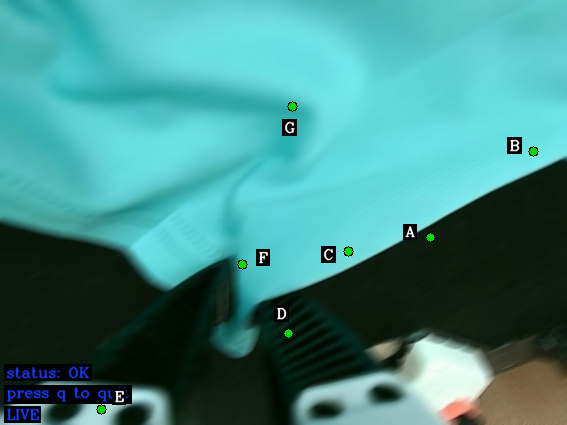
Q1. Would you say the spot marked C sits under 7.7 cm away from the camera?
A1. no

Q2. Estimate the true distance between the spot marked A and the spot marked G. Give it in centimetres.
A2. around 8.1 cm

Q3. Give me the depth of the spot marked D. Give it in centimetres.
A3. around 9.4 cm

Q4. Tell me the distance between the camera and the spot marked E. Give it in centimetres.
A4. around 6.8 cm

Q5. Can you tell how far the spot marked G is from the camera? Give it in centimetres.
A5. around 11.4 cm

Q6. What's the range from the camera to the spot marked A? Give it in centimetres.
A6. around 15.8 cm

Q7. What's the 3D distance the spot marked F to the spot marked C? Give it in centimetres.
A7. around 3.3 cm

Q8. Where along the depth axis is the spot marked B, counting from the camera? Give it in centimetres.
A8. around 12.4 cm

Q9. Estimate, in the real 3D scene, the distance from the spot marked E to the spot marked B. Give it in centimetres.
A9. around 13.2 cm

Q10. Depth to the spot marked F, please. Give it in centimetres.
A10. around 12.3 cm

